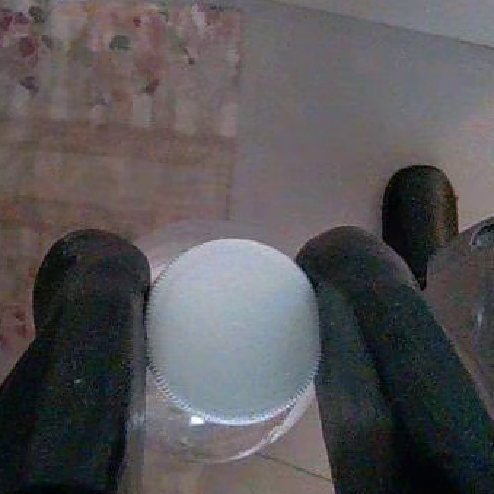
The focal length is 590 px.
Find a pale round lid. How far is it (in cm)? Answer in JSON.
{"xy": [232, 312], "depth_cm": 9.1}
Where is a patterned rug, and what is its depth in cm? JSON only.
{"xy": [77, 115], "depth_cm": 70.1}
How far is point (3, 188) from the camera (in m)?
0.741
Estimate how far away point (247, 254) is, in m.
0.094
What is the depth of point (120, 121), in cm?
69.0
